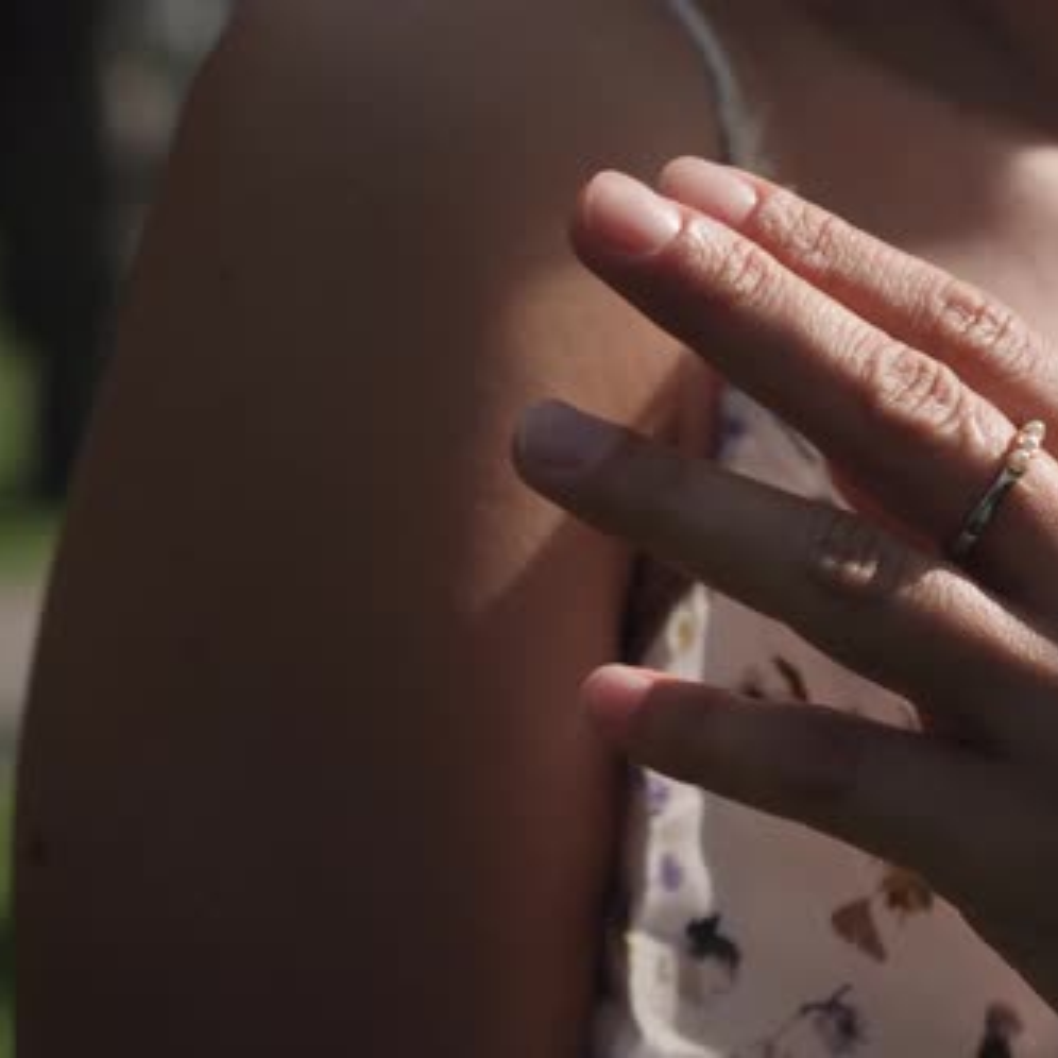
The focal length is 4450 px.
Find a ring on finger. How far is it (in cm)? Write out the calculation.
Pixel: (999, 489)
Opposite edges: (951, 559), (1040, 422)
Size in the image = sqrt((1040 - 951)**2 + (559 - 422)**2) = 163 px
True size ~ 2.0 cm
Depth = focal length * true size / size in the image = 4450 * 2.0 / 163 = 54.6 cm
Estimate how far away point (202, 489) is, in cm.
60.0
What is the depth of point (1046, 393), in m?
0.56
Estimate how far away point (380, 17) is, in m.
0.60
